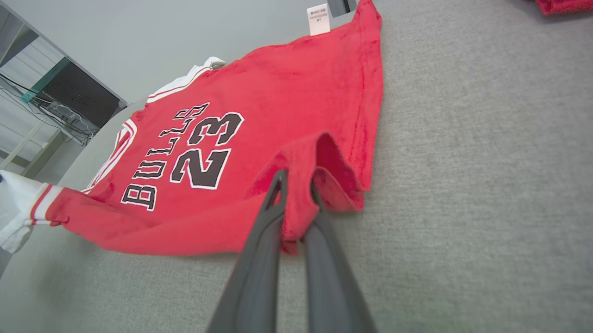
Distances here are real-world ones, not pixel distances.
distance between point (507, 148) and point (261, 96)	8.3 inches.
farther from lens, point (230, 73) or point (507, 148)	Point (230, 73).
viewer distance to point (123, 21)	27.4 inches.
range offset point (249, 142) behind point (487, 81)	2.5 inches.
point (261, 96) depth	9.8 inches.
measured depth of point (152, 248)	7.0 inches.
